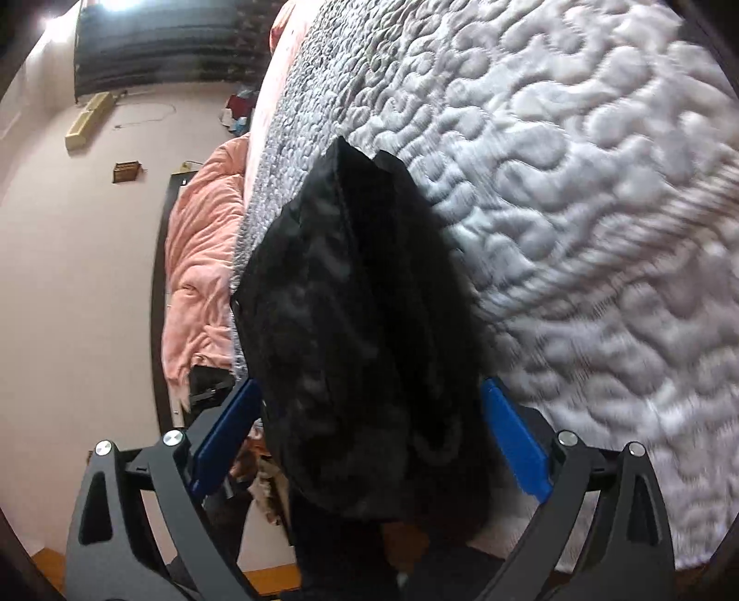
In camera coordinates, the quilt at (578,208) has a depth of 7.4 centimetres.
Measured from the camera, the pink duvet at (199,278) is 94.3 centimetres away.
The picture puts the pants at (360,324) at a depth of 10.6 centimetres.
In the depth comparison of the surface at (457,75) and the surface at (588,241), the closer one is the surface at (588,241).
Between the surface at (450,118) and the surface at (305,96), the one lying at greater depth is the surface at (305,96).
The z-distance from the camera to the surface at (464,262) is 12.4 centimetres.
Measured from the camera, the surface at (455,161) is 12.0 centimetres away.
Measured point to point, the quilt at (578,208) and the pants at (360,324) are 9.1 centimetres apart.
